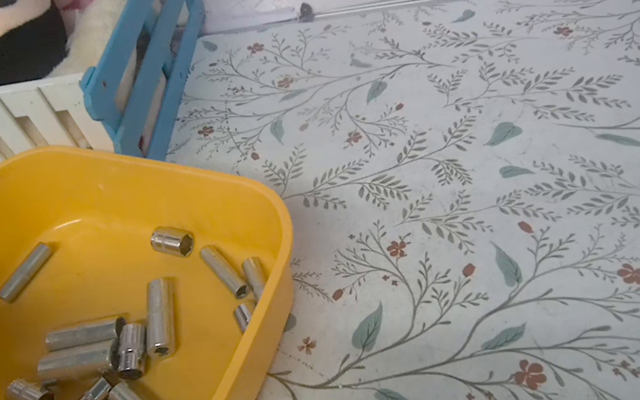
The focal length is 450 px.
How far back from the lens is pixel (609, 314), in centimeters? 25.5 cm.
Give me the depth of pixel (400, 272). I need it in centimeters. About 29.2 cm from the camera.
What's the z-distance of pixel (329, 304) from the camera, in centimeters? It's roughly 28.4 cm from the lens.
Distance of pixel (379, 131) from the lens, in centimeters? Estimated at 38.3 cm.
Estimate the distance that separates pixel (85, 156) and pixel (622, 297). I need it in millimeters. roughly 352 mm
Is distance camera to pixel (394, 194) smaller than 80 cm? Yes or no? Yes
